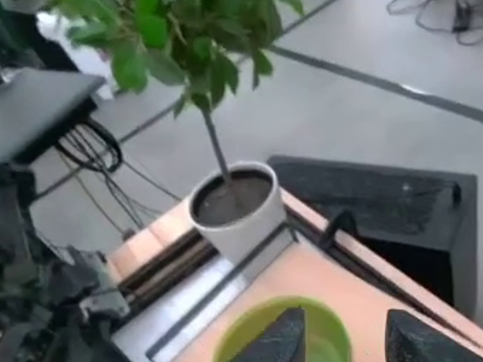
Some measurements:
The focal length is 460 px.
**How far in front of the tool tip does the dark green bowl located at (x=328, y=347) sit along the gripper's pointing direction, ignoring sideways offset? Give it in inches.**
9.6

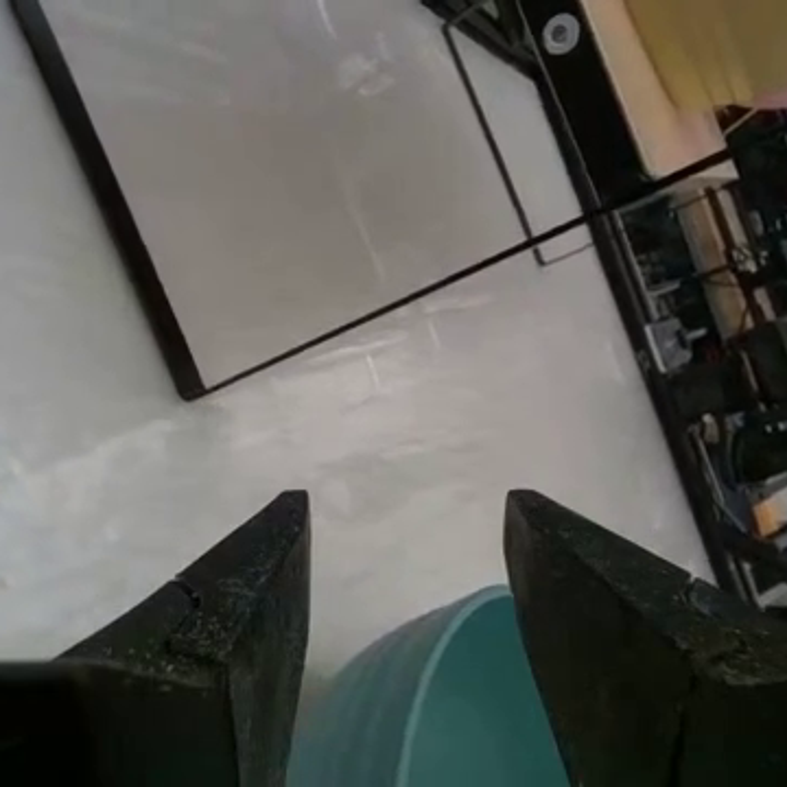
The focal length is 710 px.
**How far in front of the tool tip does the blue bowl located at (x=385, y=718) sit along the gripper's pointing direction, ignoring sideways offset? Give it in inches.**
1.0

